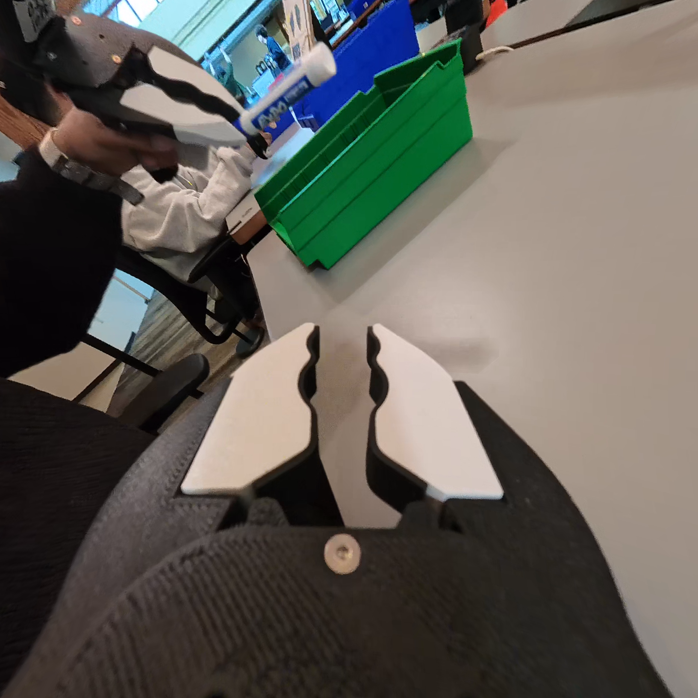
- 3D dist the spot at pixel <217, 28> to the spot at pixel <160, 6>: 78.6cm
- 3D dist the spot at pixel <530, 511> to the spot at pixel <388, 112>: 40.7cm
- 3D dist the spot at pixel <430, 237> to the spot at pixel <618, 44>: 30.3cm
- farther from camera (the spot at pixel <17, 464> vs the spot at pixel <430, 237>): The spot at pixel <430, 237>
